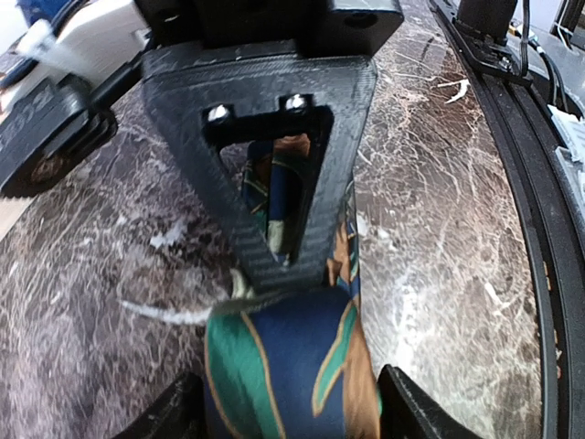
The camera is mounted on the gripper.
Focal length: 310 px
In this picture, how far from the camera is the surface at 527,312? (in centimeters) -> 10.7 centimeters, roughly.
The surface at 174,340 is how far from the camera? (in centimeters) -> Somewhere near 10.6 centimeters.
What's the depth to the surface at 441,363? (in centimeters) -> About 9.9 centimeters from the camera.
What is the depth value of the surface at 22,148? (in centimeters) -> Somewhere near 7.6 centimeters.
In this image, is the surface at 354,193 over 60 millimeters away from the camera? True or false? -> True.
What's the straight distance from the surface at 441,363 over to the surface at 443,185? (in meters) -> They're about 0.090 meters apart.
